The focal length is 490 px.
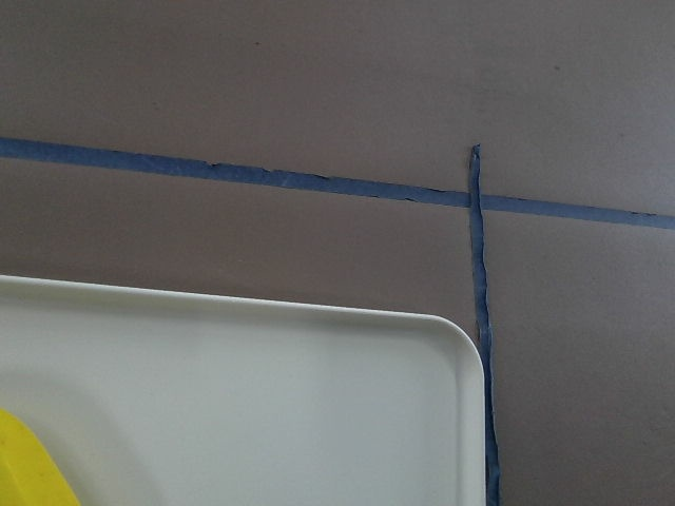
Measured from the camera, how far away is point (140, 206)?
25.1 cm

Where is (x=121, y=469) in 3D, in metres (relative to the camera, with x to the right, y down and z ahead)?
(-0.099, 0.098, 0.223)

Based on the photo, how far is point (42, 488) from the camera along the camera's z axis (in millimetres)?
191

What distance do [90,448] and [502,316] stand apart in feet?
0.774

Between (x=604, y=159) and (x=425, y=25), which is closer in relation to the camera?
(x=425, y=25)

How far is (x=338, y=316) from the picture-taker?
266 millimetres

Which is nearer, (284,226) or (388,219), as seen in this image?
(284,226)

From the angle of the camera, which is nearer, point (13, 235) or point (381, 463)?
point (13, 235)

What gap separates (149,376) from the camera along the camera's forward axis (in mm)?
235

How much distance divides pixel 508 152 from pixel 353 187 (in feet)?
0.388

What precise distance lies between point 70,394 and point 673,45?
510mm

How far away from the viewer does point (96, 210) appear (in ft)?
0.800

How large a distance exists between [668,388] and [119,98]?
394 millimetres

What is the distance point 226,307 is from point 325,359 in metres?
0.060

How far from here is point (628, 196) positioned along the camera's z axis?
14.23 inches

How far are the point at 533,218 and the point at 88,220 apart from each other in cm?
26.9

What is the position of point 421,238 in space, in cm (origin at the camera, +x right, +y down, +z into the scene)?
(5.1, -1.0, 29.9)

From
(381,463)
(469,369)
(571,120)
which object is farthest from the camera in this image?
(571,120)

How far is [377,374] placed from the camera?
0.271m

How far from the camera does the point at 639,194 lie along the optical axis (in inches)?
14.37

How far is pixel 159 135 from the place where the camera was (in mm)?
261

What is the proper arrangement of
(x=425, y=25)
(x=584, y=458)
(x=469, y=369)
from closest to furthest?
(x=469, y=369), (x=584, y=458), (x=425, y=25)

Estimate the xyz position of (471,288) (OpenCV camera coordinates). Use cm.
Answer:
(8.3, 2.0, 30.3)
